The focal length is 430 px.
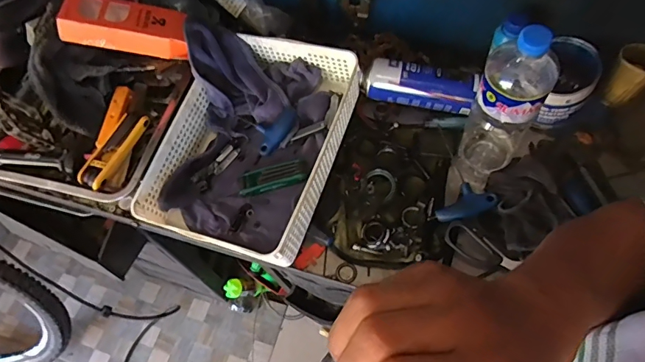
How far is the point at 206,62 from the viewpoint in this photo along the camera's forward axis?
66.6 cm

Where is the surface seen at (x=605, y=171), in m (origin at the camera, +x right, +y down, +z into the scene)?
(0.408, -0.014, 0.620)

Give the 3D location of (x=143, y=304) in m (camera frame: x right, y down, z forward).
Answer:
(-0.626, 0.435, 1.506)

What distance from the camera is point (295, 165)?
64.0cm

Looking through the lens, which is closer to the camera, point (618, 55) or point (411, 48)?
point (618, 55)

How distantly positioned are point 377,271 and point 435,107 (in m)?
0.270

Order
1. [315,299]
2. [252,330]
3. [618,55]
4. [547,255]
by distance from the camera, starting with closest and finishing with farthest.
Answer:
[547,255], [618,55], [315,299], [252,330]

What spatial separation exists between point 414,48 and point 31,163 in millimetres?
628

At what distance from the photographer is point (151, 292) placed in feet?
4.982

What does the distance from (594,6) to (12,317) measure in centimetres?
188.5

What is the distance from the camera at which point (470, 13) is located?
2.074 ft

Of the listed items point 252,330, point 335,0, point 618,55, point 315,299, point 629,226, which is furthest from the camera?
point 252,330

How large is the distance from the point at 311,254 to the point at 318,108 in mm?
226

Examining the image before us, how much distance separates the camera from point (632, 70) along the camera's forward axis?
0.589 m

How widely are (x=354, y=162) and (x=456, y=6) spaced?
0.274m

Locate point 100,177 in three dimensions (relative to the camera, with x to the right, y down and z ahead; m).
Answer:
(-0.320, -0.005, 0.619)

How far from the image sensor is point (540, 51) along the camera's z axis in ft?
1.414

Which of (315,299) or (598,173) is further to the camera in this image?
(315,299)

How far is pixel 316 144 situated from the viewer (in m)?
0.680

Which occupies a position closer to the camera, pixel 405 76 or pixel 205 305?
pixel 405 76

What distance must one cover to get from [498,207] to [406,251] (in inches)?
5.55

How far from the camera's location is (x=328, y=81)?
708 mm

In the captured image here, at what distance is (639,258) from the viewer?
0.344 m
